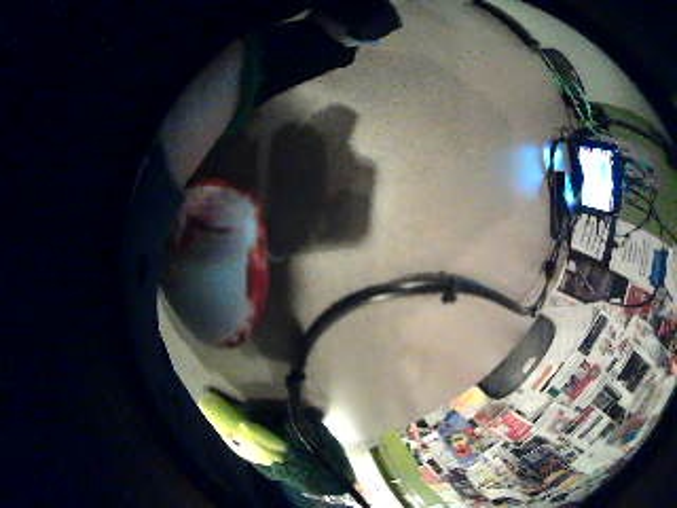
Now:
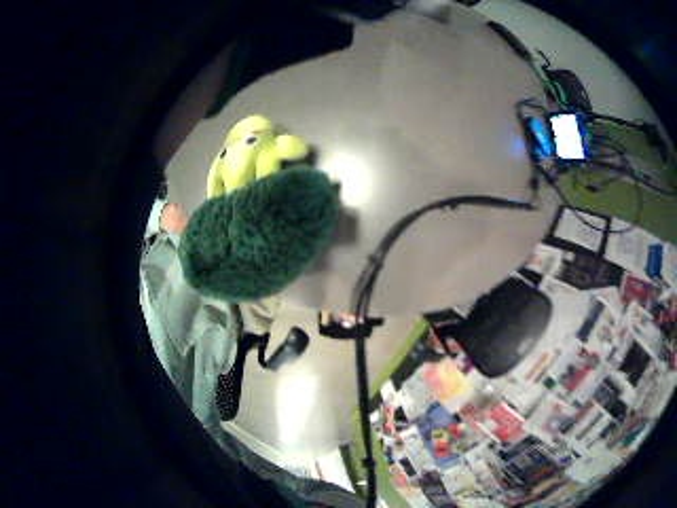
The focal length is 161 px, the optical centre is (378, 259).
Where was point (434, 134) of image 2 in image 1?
[426, 334]
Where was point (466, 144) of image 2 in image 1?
[478, 309]
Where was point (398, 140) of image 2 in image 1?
[367, 373]
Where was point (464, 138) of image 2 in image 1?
[477, 303]
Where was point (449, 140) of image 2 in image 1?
[451, 325]
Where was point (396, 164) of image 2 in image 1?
[371, 389]
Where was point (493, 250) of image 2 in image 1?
[493, 360]
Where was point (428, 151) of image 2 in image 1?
[415, 359]
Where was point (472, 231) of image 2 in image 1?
[469, 370]
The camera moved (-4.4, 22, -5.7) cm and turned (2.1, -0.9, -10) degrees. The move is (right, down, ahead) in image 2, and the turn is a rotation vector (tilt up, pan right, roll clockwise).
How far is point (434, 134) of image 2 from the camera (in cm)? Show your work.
Same point in image 1: (426, 334)
Lens distortion: too large to triangulate
Depth ≈ 15.9 cm
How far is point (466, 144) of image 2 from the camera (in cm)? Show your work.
Same point in image 1: (478, 309)
Lens distortion: too large to triangulate
Depth ≈ 17.1 cm
